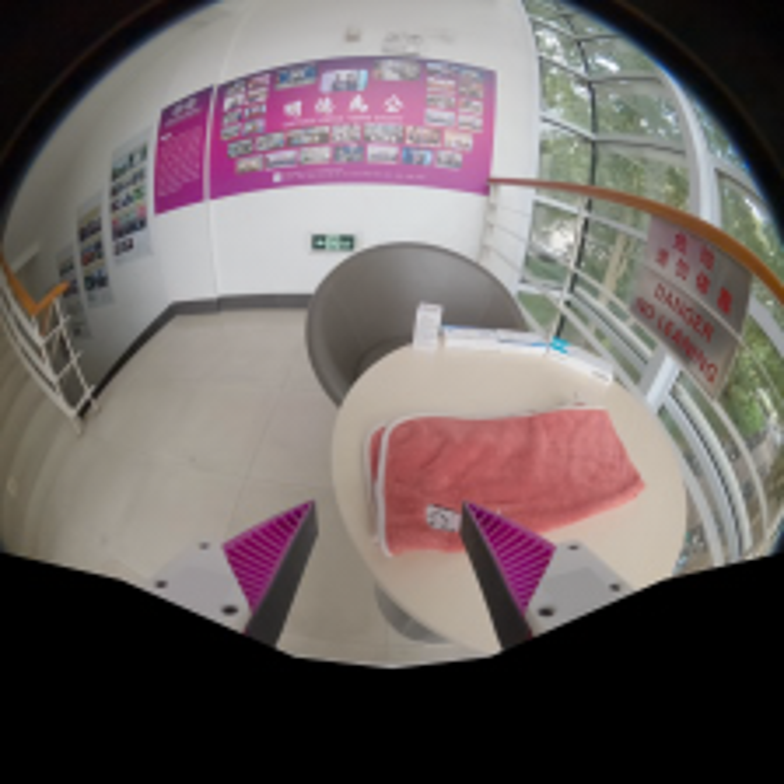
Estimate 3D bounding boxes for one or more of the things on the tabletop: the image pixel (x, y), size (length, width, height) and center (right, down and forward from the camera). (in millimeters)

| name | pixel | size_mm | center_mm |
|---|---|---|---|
| red towel | [547, 470] | [352, 167, 35] | [152, 93, 325] |

